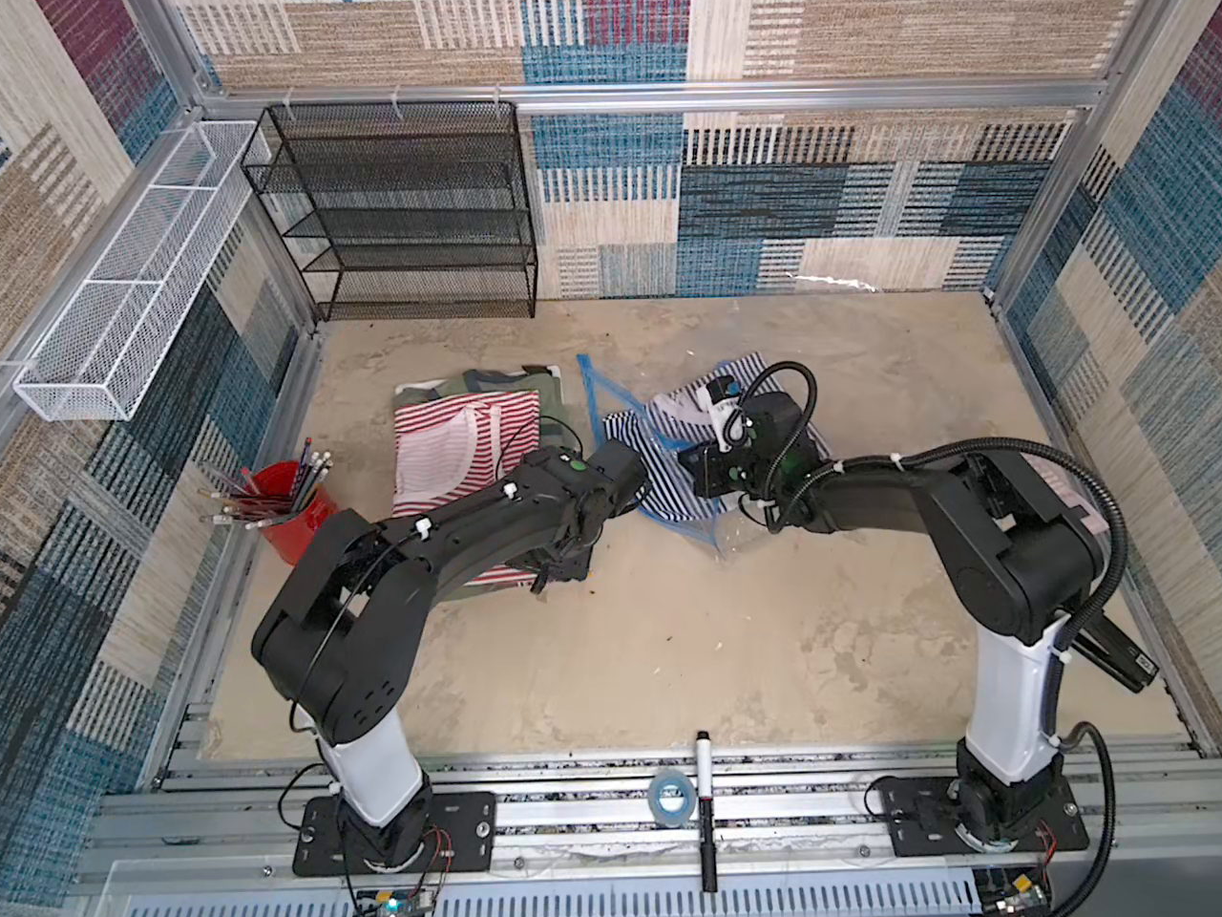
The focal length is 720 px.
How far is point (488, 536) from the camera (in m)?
0.548
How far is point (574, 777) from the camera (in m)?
0.804
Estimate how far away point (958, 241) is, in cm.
118.8
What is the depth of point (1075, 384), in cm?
107.8
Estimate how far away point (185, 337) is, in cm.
93.8
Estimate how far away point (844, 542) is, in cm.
95.6
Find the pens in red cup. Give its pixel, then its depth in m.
(248, 507), 0.871 m
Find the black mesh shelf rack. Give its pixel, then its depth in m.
(396, 203), 1.112 m
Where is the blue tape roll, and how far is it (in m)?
(669, 778), 0.775 m
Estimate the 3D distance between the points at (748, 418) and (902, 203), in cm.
53.3
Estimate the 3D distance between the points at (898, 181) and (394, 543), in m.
0.925
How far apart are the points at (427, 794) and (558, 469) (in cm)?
32.2
